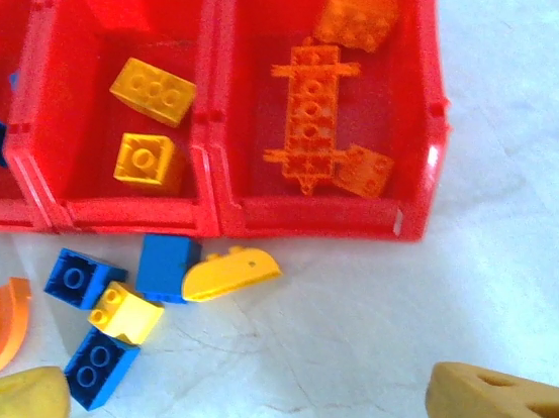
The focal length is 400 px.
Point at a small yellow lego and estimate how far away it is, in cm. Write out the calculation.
Position in the image: (161, 95)
Edge pixels: (142, 113), (162, 71)
Size in the image = sqrt((162 - 142)^2 + (113 - 71)^2) = 47 px
Physical size: about 3.5 cm
Depth = focal length * physical size / size in the image = 400 * 3.5 / 47 = 29.8 cm
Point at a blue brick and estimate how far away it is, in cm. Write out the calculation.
Position in the image: (100, 362)
Edge pixels: (75, 400), (115, 340)
Size in the image = sqrt((115 - 75)^2 + (400 - 340)^2) = 72 px
Physical size: about 4.7 cm
Depth = focal length * physical size / size in the image = 400 * 4.7 / 72 = 26.1 cm
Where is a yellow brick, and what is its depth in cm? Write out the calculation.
Position in the image: (150, 165)
Edge pixels: (118, 156), (183, 169)
Size in the image = sqrt((183 - 118)^2 + (169 - 156)^2) = 66 px
Physical size: about 4.4 cm
Depth = focal length * physical size / size in the image = 400 * 4.4 / 66 = 26.7 cm
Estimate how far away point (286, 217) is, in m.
0.238
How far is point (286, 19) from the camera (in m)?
0.284
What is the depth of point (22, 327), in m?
0.296
